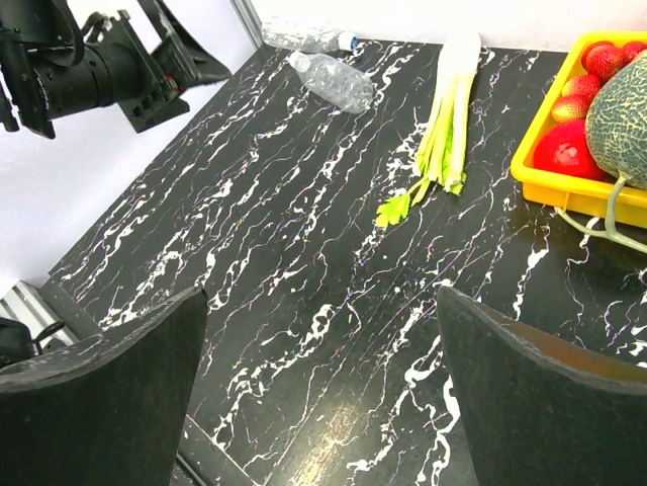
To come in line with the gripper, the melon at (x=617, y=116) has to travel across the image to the left.
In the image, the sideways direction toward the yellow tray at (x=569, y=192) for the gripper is right.
